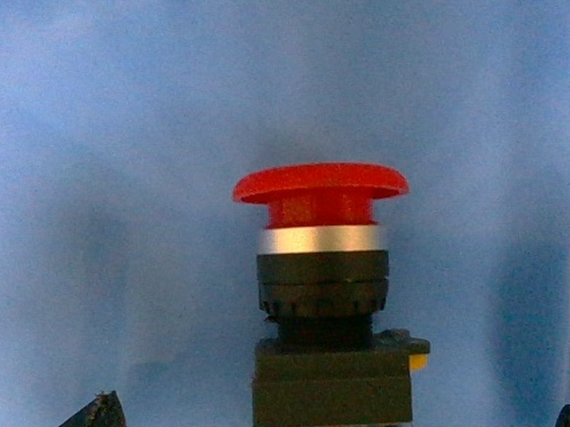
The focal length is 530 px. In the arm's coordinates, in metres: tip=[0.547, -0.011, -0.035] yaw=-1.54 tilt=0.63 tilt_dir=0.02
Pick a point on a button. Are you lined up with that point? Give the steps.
Button: pixel (326, 362)
Going straight down, the gripper lands at: (325, 398)
Offset right in the image: about -0.001 m
Offset up in the image: about 0.007 m
Image right, in the arm's axes = (cos(yaw), sin(yaw)) = (cos(-1.54), sin(-1.54)) = (0.031, -1.000)
Image up, in the arm's axes = (-sin(yaw), cos(yaw)) = (1.000, 0.031)
Move = offset right * image right + offset up * image up = -0.001 * (0.031, -1.000) + 0.007 * (1.000, 0.031) = (0.007, 0.001) m
Target = tip + move = (0.547, -0.011) + (0.007, 0.001) = (0.554, -0.010) m
Length of the move = sqrt(0.007^2 + 0.001^2) = 0.007 m
Lined up (within 0.02 m)? 0.007 < 0.02, so yes
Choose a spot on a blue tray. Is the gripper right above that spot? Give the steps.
Blue tray: pixel (54, 160)
Going straight down, the gripper lands at: (325, 398)
Offset right in the image: about -0.069 m
Offset up in the image: about 0.058 m
Image right, in the arm's axes = (cos(yaw), sin(yaw)) = (cos(-1.54), sin(-1.54)) = (0.031, -1.000)
Image up, in the arm's axes = (-sin(yaw), cos(yaw)) = (1.000, 0.031)
Move = offset right * image right + offset up * image up = -0.069 * (0.031, -1.000) + 0.058 * (1.000, 0.031) = (0.056, 0.071) m
Target = tip + move = (0.547, -0.011) + (0.056, 0.071) = (0.603, 0.060) m
Length of the move = sqrt(0.056^2 + 0.071^2) = 0.090 m
Lined up (within 0.02 m)? 0.090 >= 0.02, so no
